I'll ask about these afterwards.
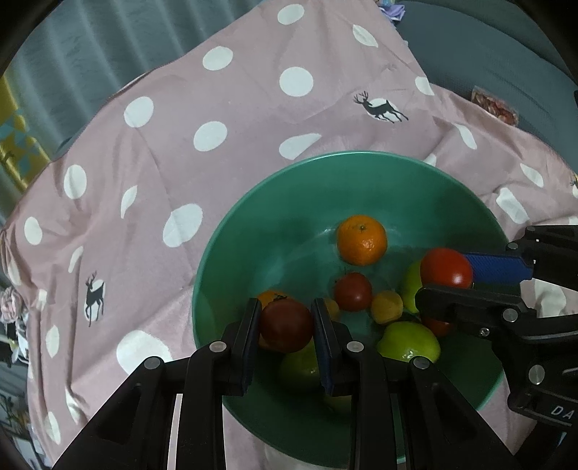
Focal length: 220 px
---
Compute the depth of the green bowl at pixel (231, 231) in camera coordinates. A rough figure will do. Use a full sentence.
The camera is separated from the green bowl at pixel (231, 231) by 0.15 m.
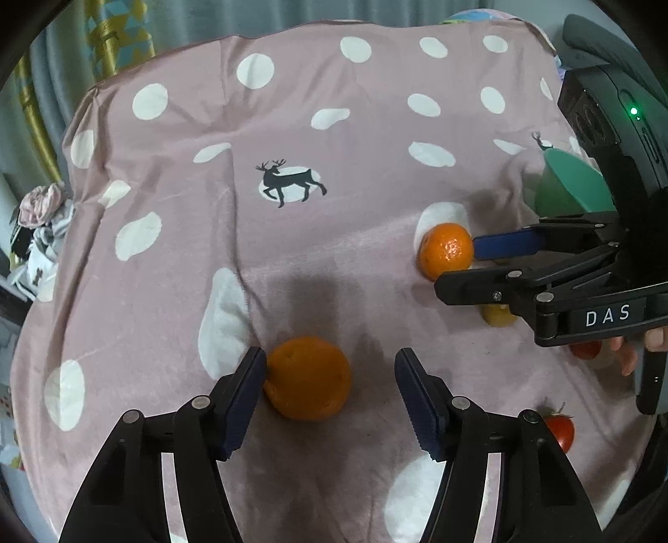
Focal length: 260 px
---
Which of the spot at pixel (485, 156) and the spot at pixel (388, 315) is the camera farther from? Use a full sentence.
Comparing the spot at pixel (485, 156) with the spot at pixel (388, 315), the object at greater depth is the spot at pixel (485, 156).
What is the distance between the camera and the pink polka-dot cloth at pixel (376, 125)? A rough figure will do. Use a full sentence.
The estimated depth of the pink polka-dot cloth at pixel (376, 125) from the camera is 0.34 m.
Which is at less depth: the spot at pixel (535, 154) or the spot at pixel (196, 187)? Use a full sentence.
When the spot at pixel (535, 154) and the spot at pixel (196, 187) are compared by distance to the camera, the closer is the spot at pixel (196, 187).
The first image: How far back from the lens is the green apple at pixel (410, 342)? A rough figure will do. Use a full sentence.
The green apple at pixel (410, 342) lies at roughly 0.12 m from the camera.
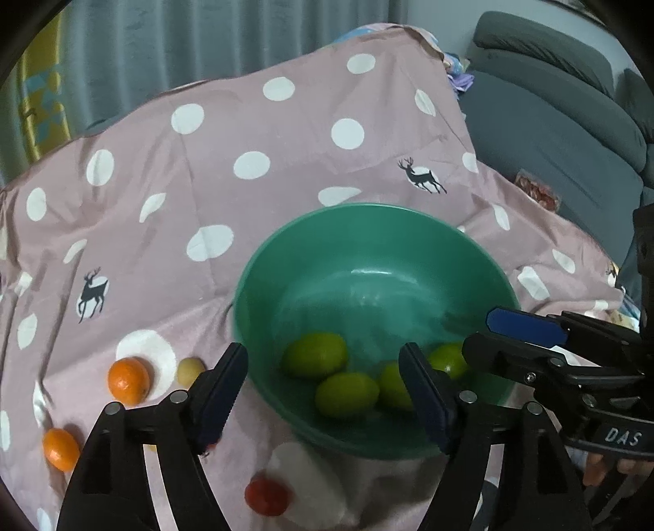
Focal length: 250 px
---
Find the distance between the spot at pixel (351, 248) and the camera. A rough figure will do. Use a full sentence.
By my estimate, the spot at pixel (351, 248) is 0.25 m from the camera.
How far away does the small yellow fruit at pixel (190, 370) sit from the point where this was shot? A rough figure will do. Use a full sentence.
The small yellow fruit at pixel (190, 370) is at a depth of 0.17 m.
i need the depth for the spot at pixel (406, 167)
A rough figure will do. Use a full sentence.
The distance between the lens and the spot at pixel (406, 167) is 0.45 m.
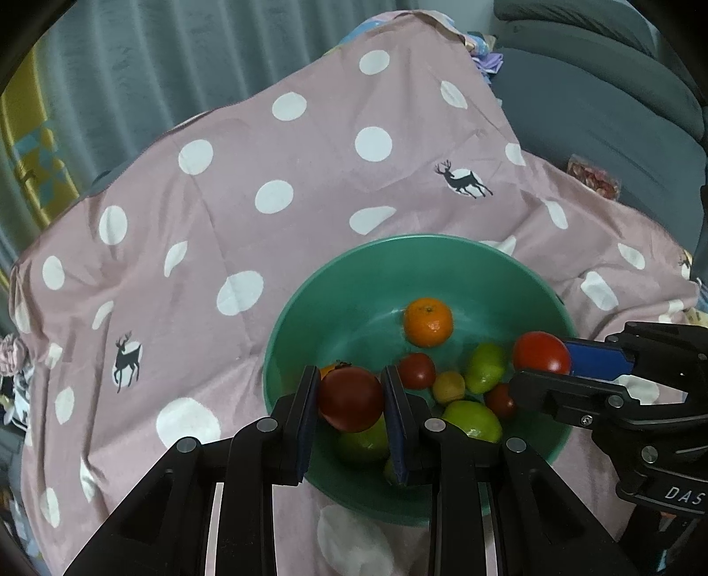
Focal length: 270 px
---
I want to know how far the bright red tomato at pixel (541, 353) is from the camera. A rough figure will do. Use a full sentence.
The bright red tomato at pixel (541, 353) appears at a camera distance of 0.09 m.
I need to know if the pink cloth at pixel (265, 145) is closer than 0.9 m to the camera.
yes
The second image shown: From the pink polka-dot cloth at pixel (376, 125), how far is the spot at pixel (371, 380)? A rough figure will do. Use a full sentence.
A straight line from the pink polka-dot cloth at pixel (376, 125) to the spot at pixel (371, 380) would be 0.36 m long.
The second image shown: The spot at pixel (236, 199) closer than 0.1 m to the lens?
no
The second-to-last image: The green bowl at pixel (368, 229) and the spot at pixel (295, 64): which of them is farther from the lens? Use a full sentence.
Looking at the green bowl at pixel (368, 229) and the spot at pixel (295, 64), the one further back is the spot at pixel (295, 64).
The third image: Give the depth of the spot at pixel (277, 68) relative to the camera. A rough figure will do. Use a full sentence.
The camera is separated from the spot at pixel (277, 68) by 0.40 m.
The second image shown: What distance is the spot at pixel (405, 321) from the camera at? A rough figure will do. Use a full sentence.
The camera depth at the spot at pixel (405, 321) is 0.17 m.
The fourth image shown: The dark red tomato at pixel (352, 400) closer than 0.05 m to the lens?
no
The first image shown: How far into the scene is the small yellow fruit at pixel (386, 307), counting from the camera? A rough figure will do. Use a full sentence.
Relative to the camera, the small yellow fruit at pixel (386, 307) sits at a depth of 0.15 m.
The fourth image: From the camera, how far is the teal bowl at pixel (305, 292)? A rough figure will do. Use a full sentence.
Along the camera's viewing axis, the teal bowl at pixel (305, 292) is 0.20 m out.
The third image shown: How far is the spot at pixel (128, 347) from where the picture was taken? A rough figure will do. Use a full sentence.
The camera is separated from the spot at pixel (128, 347) by 0.17 m.
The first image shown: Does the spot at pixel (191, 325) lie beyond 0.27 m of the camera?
no
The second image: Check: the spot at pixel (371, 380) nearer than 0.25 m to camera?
yes
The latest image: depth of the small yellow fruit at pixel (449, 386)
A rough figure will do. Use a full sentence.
In camera coordinates, the small yellow fruit at pixel (449, 386) has a depth of 0.19 m.
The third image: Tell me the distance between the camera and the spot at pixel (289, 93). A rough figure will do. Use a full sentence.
The spot at pixel (289, 93) lies at roughly 0.42 m from the camera.
